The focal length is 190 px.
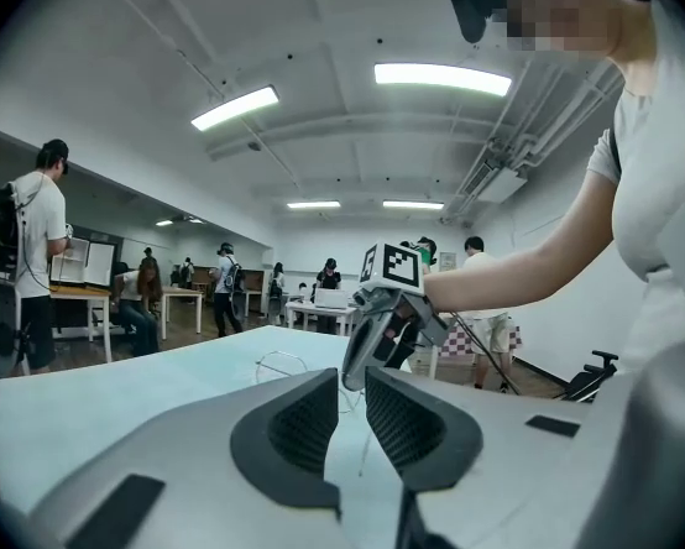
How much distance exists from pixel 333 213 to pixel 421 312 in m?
5.290

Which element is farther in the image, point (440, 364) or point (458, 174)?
point (458, 174)

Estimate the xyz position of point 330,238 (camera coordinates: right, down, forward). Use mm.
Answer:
(-332, -1030, 5207)

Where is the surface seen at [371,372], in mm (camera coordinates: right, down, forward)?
(17, 57, 100)

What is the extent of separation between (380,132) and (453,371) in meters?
3.620

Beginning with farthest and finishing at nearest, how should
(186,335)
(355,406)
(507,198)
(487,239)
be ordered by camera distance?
1. (487,239)
2. (507,198)
3. (186,335)
4. (355,406)

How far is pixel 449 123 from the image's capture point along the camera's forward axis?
6.724ft

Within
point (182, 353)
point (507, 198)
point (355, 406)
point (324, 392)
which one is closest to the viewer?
point (324, 392)

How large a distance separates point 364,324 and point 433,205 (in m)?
4.012

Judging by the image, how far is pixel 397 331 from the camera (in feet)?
0.706

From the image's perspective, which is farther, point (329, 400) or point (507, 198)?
point (507, 198)

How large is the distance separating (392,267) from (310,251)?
5.149 m

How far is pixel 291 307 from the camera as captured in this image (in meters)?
2.440

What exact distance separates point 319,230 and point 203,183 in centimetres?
312.3

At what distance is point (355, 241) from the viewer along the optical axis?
511.1 centimetres

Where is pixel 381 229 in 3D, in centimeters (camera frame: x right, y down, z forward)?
(107.4, -125.7, 503.9)

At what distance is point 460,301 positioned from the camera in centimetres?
24.6

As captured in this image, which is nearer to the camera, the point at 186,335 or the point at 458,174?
the point at 186,335

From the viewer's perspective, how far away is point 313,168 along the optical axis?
3.513m

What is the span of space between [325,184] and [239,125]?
84.59 inches

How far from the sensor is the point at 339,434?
10.77 inches

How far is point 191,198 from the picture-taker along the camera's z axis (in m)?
2.715

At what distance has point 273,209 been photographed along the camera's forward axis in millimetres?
5079
